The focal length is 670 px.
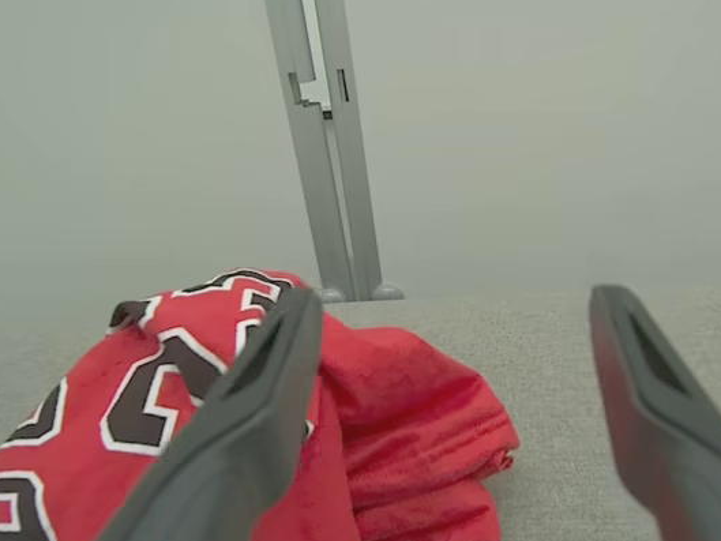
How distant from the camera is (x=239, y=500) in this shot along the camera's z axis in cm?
8.1

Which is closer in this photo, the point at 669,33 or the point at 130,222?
the point at 669,33

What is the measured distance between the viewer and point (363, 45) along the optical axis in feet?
2.328

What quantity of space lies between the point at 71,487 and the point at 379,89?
59.2 cm

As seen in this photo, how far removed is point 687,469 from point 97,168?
83.6cm

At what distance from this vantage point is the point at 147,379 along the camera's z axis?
8.75 inches

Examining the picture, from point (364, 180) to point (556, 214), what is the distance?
223 mm

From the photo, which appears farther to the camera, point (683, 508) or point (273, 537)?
point (273, 537)

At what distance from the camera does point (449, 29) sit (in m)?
0.685

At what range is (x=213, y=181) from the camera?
2.635 feet

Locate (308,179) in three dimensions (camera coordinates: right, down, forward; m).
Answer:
(-0.059, -0.105, 0.783)

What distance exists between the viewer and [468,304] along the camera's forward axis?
1.591 feet

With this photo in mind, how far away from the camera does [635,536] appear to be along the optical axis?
26.6 cm

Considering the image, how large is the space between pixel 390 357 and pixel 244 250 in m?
0.615

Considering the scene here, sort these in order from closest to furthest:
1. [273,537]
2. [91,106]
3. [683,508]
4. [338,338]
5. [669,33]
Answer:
1. [683,508]
2. [273,537]
3. [338,338]
4. [669,33]
5. [91,106]

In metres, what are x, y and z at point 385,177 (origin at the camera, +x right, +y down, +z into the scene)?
(0.028, -0.106, 0.768)

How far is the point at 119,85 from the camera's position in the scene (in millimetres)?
773

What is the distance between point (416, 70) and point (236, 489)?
67.6 centimetres

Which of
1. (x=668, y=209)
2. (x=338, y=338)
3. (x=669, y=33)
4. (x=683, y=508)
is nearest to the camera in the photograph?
(x=683, y=508)

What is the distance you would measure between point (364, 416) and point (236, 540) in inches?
6.38

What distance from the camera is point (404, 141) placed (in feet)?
2.445

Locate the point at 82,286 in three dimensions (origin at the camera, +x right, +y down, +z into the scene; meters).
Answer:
(-0.352, 0.020, 0.896)

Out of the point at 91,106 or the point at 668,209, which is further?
the point at 91,106
